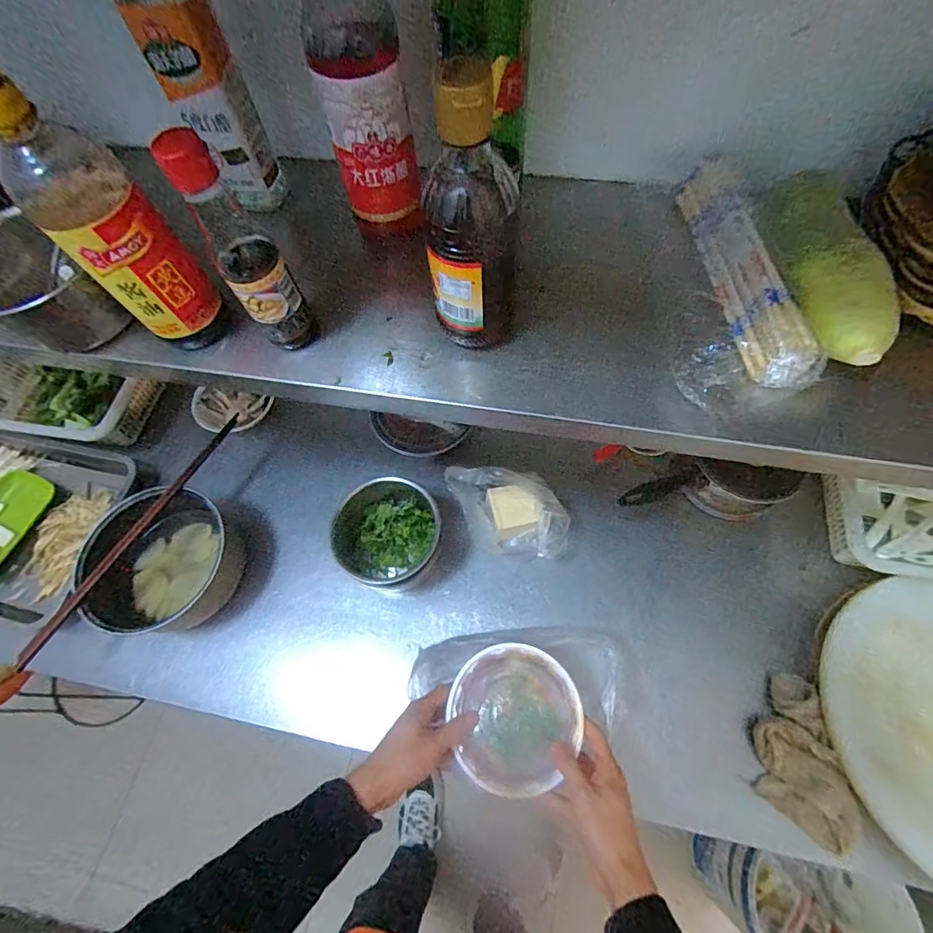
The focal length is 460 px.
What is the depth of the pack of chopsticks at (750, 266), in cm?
39.2
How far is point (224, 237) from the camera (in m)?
0.32
